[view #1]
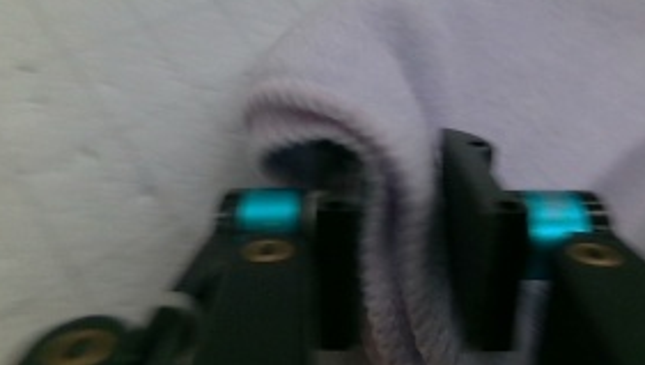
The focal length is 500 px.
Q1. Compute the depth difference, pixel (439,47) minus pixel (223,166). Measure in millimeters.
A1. Just about 28 millimeters.

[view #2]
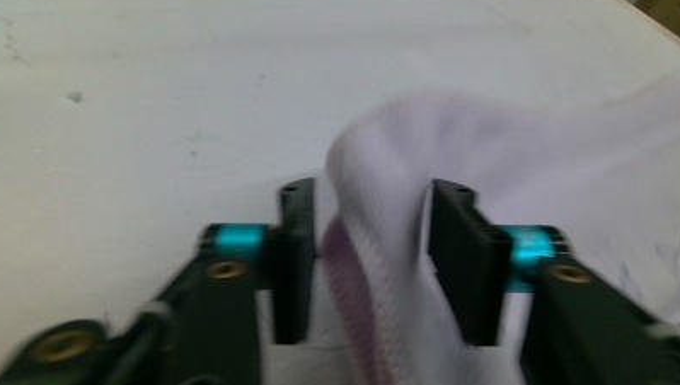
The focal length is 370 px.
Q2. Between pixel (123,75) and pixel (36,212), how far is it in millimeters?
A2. About 77 millimeters, straight-line.

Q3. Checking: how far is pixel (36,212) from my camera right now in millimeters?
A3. 125 millimeters, roughly.

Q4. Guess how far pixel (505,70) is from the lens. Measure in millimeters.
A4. 260 millimeters or so.

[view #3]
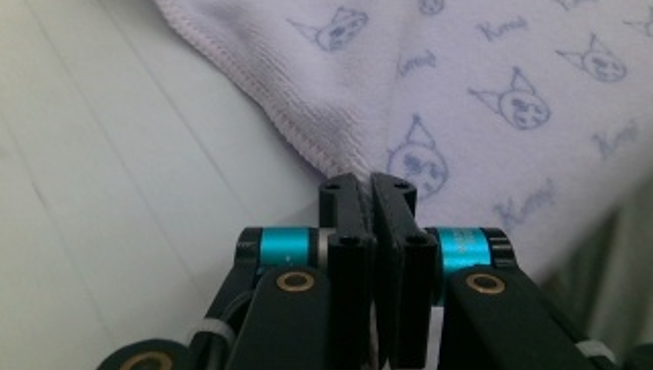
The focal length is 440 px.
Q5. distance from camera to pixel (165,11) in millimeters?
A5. I'd estimate 138 millimeters.

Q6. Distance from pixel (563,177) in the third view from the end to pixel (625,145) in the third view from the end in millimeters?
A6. Around 33 millimeters, point to point.

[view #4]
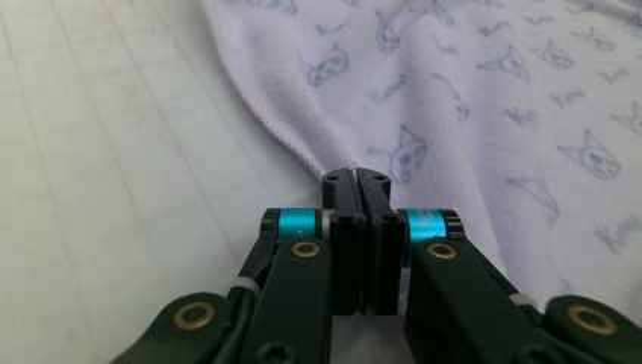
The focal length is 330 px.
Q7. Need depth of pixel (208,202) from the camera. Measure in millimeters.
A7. About 109 millimeters.

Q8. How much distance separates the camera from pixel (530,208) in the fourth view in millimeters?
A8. I'd say 123 millimeters.

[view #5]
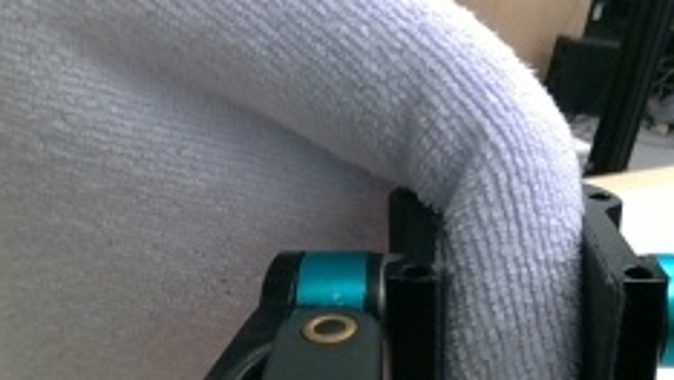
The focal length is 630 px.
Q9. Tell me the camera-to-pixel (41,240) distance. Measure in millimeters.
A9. Close to 104 millimeters.

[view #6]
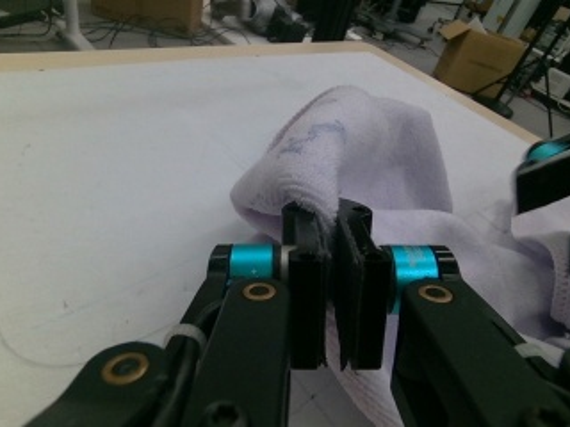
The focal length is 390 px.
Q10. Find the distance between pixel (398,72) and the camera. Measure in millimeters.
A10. 482 millimeters.

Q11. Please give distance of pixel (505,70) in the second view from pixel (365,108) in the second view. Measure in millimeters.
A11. Around 125 millimeters.

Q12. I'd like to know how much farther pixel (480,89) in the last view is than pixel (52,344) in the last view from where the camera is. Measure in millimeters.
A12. I'd say 2376 millimeters.

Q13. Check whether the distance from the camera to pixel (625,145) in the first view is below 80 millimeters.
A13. No.

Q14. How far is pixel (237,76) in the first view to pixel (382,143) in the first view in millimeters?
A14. Around 50 millimeters, point to point.

